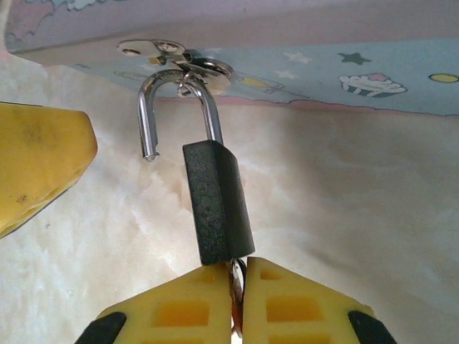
jaw alignment to the padlock at (x=225, y=241)	0.2 cm to the left, 2.3 cm up.
the pale-blue cartoon tin box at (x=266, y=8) from gripper fingertips	7.1 cm.
the padlock at (x=225, y=241) distance to camera	7.4 cm.
